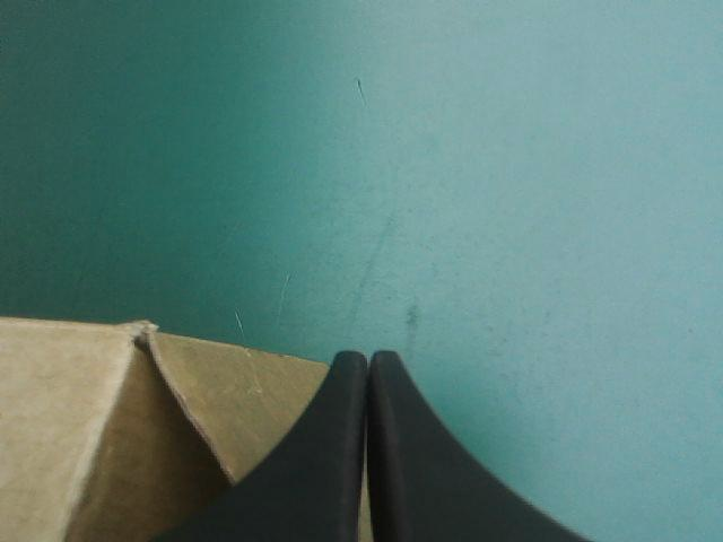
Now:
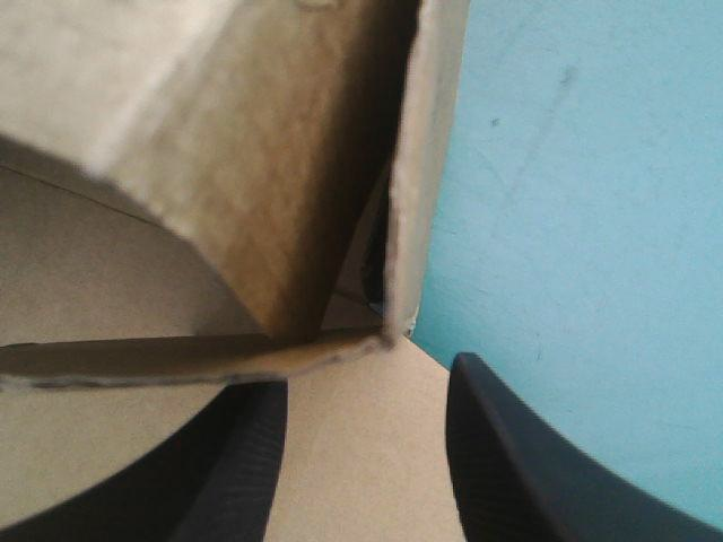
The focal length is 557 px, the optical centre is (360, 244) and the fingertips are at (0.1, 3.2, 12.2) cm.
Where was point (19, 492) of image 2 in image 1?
out of view
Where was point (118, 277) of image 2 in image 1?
out of view
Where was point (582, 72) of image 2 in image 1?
[421, 309]
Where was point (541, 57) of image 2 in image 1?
[385, 305]
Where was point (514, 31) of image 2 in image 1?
[358, 291]
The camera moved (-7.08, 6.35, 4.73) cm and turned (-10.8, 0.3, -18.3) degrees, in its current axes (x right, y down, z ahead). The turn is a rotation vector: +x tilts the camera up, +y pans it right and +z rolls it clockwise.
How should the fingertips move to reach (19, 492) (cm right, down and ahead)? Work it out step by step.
In image 1: out of view, so can't triangulate
Estimated depth: about 24.9 cm
Right of the camera: about -15.1 cm
Down from the camera: about 11.0 cm
From the fingertips = (right, down, depth) - fingertips = (-15.1, 11.0, 24.9) - (0.1, 3.2, 12.2) = (-15.2, 7.8, 12.7) cm
Between the fingers? no
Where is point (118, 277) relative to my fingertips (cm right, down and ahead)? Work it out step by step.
In image 1: out of view, so can't triangulate
Estimated depth: about 25.7 cm
Right of the camera = (x - centre x) * depth / focal length = (118 - 360) * 25.7 / 557 = -11.2 cm
Down from the camera = (y - centre y) * depth / focal length = (277 - 244) * 25.7 / 557 = 1.5 cm
From the fingertips = (right, down, depth) - fingertips = (-11.2, 1.5, 25.7) - (0.1, 3.2, 12.2) = (-11.3, -1.7, 13.5) cm
Between the fingers? no
